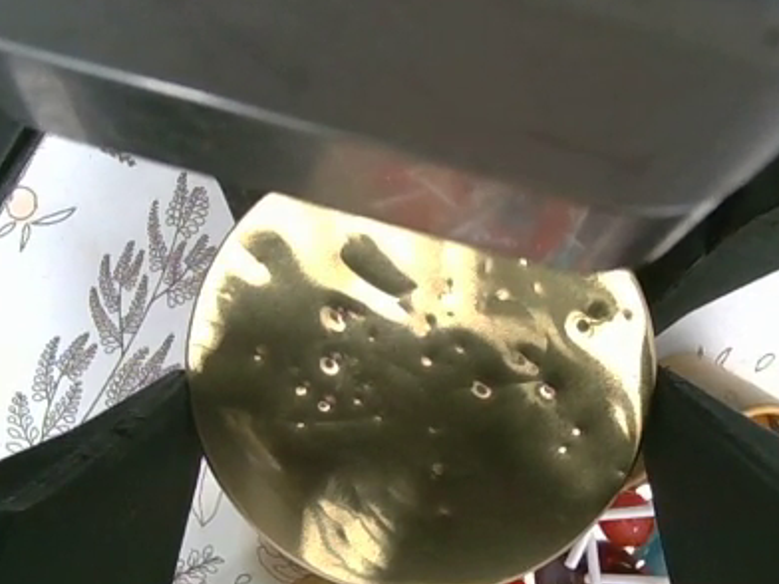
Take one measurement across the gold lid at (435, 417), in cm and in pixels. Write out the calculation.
Physical size ~ 7.8 cm
Edge pixels: (189, 364), (634, 460)
Apparent size = sqrt((634 - 189)**2 + (460 - 364)**2) = 455 px
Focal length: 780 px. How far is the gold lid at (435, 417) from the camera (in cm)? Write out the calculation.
Depth = focal length * physical size / apparent size = 780 * 7.8 / 455 = 13.4 cm
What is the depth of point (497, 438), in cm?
13.4
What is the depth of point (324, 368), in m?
0.132
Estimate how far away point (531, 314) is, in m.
0.131
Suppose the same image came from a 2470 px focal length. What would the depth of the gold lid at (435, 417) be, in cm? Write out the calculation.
Depth = focal length * physical size / apparent size = 2470 * 7.8 / 455 = 42.3 cm
